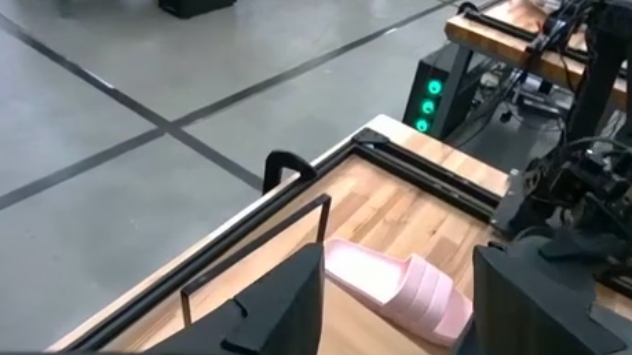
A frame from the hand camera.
Prompt: camera to the point at column 68, row 19 distance pls
Response: 10.7 feet

Prompt: camera to the point at column 200, row 135 distance pls
Response: 7.9 feet

Prompt: camera to the point at column 80, row 35 distance pls
Response: 10.2 feet

Prompt: camera to the point at column 497, row 84 distance pls
Response: 8.5 feet

Prompt: camera to the point at column 216, row 336 distance pls
Response: 0.2 feet

